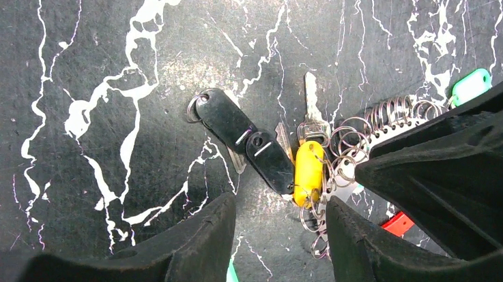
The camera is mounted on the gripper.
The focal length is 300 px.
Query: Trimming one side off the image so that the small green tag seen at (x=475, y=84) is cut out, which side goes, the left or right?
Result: right
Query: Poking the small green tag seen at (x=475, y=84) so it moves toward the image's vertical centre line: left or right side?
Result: right
